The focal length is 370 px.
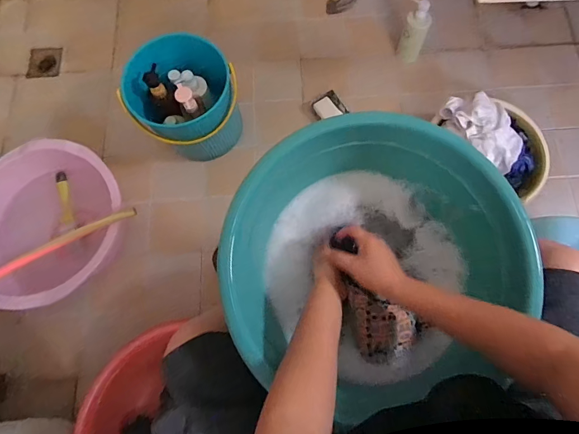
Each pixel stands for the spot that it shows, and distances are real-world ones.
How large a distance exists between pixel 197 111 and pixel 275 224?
45.9 cm

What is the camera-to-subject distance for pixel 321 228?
63.5 centimetres

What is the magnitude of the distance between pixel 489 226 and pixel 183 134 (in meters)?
0.729

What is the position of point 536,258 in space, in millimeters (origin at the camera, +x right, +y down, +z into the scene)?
(337, 56, 489)

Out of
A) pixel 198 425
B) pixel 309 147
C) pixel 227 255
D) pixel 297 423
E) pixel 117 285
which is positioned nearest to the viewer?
pixel 297 423

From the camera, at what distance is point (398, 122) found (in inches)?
21.79

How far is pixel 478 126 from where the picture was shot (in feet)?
2.840

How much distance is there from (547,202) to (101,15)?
157.4 cm

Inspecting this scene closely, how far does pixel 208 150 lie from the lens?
104.3cm

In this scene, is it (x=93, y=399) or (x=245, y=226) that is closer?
(x=245, y=226)

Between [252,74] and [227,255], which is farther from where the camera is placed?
[252,74]

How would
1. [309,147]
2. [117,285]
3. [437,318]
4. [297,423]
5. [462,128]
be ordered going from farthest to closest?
[117,285] → [462,128] → [309,147] → [437,318] → [297,423]

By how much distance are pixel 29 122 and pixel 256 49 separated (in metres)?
0.770

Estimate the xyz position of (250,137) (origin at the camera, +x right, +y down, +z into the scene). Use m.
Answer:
(-0.116, -0.241, 1.117)

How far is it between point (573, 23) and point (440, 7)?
45.2cm

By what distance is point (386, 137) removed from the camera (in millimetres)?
575

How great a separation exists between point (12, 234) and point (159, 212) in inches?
13.80

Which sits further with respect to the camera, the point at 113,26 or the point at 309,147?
the point at 113,26

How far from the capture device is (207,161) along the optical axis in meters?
1.060

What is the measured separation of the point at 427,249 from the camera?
0.646m

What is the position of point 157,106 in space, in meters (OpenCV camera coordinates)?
(-0.322, -0.273, 0.918)

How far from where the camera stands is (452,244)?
0.636 m

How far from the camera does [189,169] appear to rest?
3.784 feet
